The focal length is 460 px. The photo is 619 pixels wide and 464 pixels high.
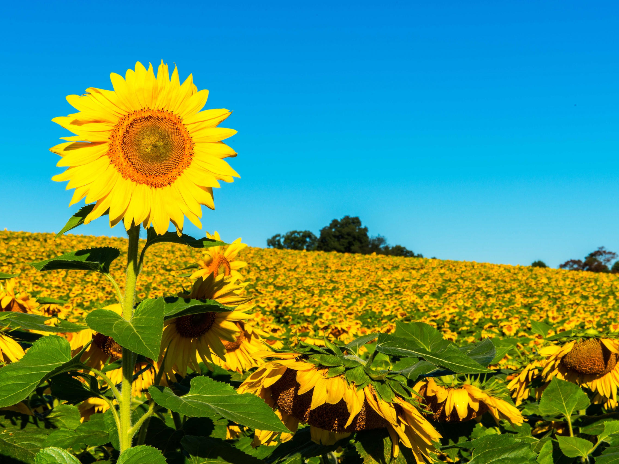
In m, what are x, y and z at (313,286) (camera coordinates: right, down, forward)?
(0.14, 1.76, 14.87)

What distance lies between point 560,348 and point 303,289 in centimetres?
1210

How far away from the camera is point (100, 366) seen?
7.86ft

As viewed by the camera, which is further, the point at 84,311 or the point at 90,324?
the point at 84,311

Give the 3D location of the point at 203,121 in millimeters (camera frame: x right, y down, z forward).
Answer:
(-385, -400, 1677)

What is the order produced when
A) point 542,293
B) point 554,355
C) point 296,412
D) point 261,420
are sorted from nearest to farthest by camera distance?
point 261,420
point 296,412
point 554,355
point 542,293

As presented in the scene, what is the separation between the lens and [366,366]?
52.8 inches

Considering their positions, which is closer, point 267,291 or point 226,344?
point 226,344

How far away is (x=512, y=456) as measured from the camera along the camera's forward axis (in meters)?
1.43

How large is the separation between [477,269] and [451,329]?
37.0ft

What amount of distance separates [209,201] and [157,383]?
67cm

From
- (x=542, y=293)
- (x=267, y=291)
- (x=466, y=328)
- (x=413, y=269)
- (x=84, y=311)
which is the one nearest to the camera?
(x=84, y=311)

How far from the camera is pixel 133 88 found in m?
1.60

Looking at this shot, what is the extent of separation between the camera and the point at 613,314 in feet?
38.4

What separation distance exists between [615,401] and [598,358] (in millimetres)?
344

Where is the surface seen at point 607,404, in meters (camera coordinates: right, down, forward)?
(1.72, 1.00, 2.67)

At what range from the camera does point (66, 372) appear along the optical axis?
165 centimetres

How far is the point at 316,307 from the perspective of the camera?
427 inches

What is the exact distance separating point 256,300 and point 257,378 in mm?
9962

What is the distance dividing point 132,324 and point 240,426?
185 cm

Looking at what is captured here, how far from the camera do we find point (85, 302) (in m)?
9.63

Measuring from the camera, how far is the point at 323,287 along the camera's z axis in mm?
14945

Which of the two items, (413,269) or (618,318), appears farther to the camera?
(413,269)
